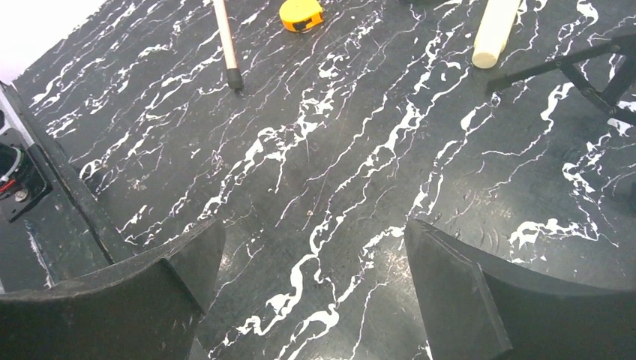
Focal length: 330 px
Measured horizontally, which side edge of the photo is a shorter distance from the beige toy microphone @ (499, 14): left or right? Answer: Right
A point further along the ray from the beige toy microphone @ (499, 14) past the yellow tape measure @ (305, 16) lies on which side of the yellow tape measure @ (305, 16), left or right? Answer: Left
